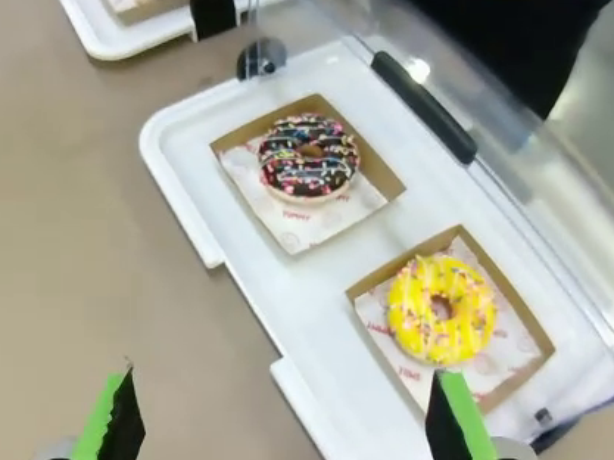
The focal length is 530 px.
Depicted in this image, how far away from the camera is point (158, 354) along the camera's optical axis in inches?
16.80

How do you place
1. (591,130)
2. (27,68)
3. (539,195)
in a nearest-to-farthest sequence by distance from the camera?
1. (539,195)
2. (27,68)
3. (591,130)

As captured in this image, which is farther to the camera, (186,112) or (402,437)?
(186,112)

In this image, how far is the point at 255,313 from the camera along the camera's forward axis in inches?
16.83

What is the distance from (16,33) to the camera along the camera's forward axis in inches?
24.09

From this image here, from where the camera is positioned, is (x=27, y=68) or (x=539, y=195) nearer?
(x=539, y=195)

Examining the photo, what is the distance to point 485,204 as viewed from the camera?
51.4 cm

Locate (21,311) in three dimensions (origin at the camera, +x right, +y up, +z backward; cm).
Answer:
(-26.0, -7.4, -43.3)

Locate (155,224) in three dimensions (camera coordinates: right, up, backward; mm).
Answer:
(-142, 5, -485)

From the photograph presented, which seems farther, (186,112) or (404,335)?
(186,112)

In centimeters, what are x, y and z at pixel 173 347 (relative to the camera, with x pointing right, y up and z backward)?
(-11.2, -9.9, -43.1)

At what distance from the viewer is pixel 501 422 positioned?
398 millimetres

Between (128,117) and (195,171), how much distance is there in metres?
0.117

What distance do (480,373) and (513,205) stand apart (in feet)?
0.618

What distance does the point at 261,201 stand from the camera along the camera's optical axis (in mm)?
491

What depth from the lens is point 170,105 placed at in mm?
557

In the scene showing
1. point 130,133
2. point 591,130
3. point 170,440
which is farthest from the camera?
point 591,130

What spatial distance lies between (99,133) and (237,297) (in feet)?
0.793

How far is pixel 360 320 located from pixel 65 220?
0.294 metres

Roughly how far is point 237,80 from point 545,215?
0.359 meters

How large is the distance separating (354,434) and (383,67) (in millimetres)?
273

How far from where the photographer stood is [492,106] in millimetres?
341

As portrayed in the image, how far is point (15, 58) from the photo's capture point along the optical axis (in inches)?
23.14
